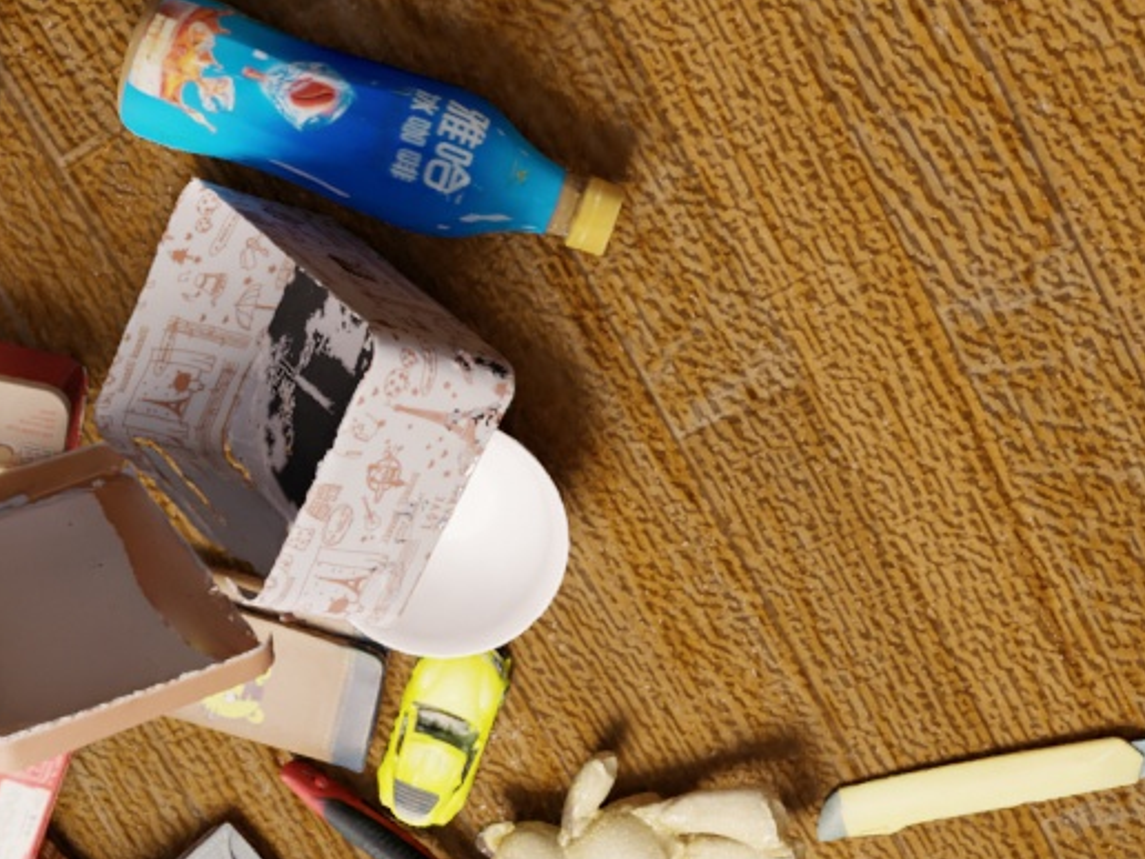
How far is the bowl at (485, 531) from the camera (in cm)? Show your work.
Endpoints: (533, 454), (401, 653)
True size ≈ 11.0 cm
Apparent size = √((533 - 401)² + (653 - 454)²) = 239 px
Focal length ≈ 2040 px
Distance from the camera = focal length · true size / apparent size = 2040 · 11.0 / 239 = 93.9 cm
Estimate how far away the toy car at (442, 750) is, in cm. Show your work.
Endpoints: (487, 651), (420, 828)
True size ≈ 9.4 cm
Apparent size = √((487 - 420)² + (828 - 651)²) = 189 px
Distance from the camera = focal length · true size / apparent size = 2040 · 9.4 / 189 = 101.5 cm
